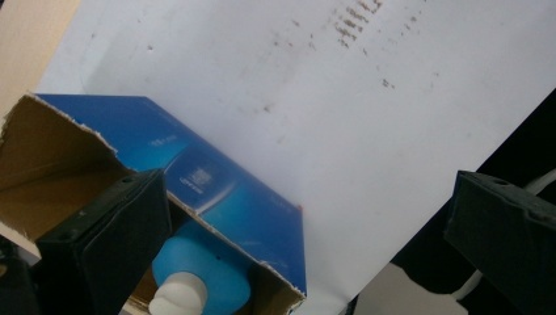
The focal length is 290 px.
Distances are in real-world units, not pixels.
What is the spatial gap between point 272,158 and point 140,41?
20.9 cm

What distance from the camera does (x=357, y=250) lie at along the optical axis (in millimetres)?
386

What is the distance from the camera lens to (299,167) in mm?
363

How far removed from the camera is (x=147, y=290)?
24.2 centimetres

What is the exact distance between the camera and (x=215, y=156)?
0.33m

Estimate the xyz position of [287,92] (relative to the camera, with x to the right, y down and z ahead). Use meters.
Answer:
(0.011, -0.079, 0.343)

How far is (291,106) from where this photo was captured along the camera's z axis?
34.7 cm

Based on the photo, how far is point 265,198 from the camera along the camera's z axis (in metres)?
0.33

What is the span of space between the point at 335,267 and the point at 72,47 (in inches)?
17.10

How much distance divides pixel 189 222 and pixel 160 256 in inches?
1.40

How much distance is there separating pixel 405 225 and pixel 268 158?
0.665 feet

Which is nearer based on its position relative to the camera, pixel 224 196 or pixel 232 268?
pixel 232 268

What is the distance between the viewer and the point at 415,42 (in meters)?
0.33

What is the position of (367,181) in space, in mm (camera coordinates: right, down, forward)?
(115, 31, 364)

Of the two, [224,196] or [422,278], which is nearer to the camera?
[224,196]

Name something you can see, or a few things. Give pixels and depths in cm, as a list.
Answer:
- box (215,183): 27.2 cm

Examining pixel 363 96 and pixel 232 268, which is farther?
pixel 363 96

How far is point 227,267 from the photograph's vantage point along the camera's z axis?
21.9 cm
